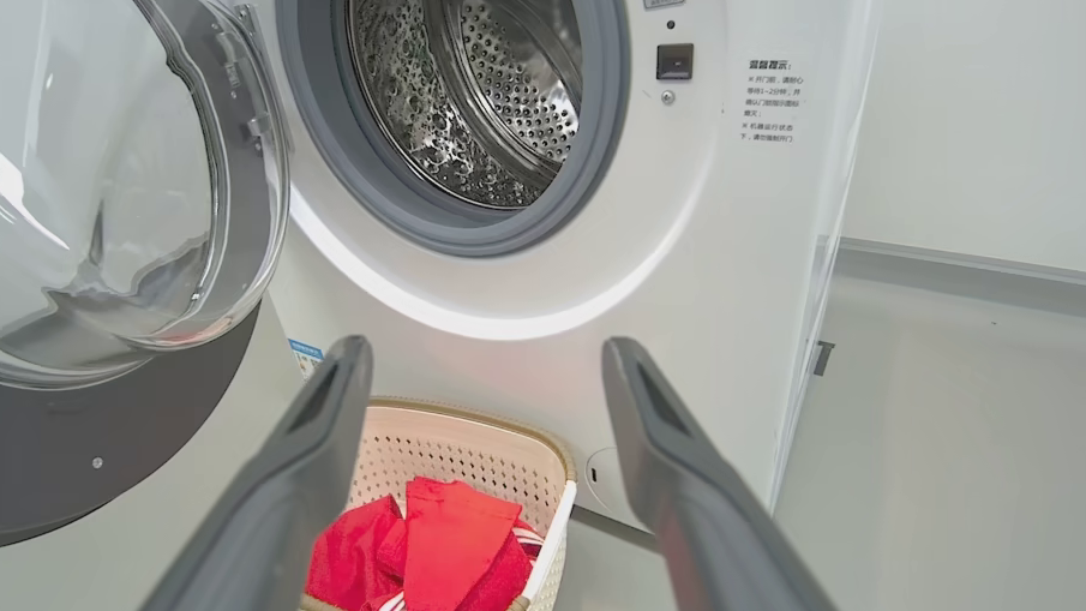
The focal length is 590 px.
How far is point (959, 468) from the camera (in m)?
0.598
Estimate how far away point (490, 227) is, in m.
0.487
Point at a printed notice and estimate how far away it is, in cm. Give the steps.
Position in the image: (775, 77)
Edge pixels: (767, 143), (777, 58)
Span in pixels = sqrt((777 - 767)^2 + (143 - 58)^2) = 86 px
True span: about 4.3 cm
Depth = focal length * true span / span in pixels = 590 * 4.3 / 86 = 29.5 cm
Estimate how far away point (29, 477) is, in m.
0.324
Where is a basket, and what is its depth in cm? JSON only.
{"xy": [444, 443], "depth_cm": 58.6}
